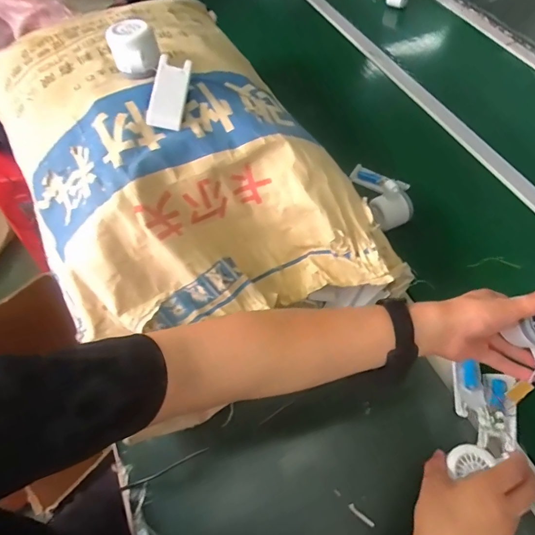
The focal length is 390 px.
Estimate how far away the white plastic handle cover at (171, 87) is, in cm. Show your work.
Edges: (186, 60), (170, 130)
True span ~ 8.8 cm
Apparent span = sqrt((186 - 170)**2 + (130 - 60)**2) = 72 px
Distance = focal length * true span / apparent span = 390 * 8.8 / 72 = 47.7 cm
